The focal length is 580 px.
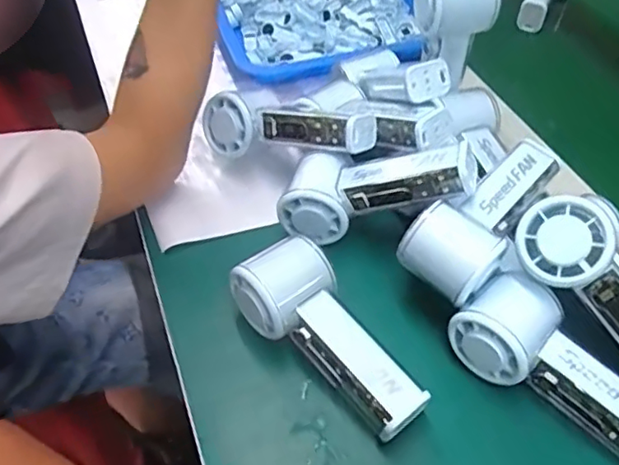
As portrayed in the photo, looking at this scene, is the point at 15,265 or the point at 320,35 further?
the point at 320,35

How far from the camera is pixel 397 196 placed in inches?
17.56

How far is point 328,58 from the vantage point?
61.5cm

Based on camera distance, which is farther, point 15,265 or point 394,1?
point 394,1

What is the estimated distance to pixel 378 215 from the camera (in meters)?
0.456

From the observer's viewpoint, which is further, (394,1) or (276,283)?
(394,1)

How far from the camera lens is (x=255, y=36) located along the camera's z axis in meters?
0.675

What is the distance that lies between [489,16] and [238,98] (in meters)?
0.225

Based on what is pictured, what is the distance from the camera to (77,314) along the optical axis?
607 mm

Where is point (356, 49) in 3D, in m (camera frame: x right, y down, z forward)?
(0.050, -0.194, 0.623)

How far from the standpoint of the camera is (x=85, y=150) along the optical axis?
409mm

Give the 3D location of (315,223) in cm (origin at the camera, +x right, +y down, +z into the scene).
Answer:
(0.5, -0.8, 46.4)

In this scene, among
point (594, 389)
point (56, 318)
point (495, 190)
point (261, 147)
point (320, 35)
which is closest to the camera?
point (594, 389)

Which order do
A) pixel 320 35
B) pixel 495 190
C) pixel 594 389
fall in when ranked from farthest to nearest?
pixel 320 35
pixel 495 190
pixel 594 389

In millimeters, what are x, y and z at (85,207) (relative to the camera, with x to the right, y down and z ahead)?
(-156, -17, 406)

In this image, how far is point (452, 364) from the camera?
1.378 feet

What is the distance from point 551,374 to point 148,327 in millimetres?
435

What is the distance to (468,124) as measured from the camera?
1.693 ft

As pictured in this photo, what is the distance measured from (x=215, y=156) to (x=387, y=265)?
200 mm

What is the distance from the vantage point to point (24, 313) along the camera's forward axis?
0.418m

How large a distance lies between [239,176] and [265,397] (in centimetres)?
22.4

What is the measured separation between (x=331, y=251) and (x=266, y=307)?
0.101m

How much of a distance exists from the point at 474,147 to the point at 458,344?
0.630ft
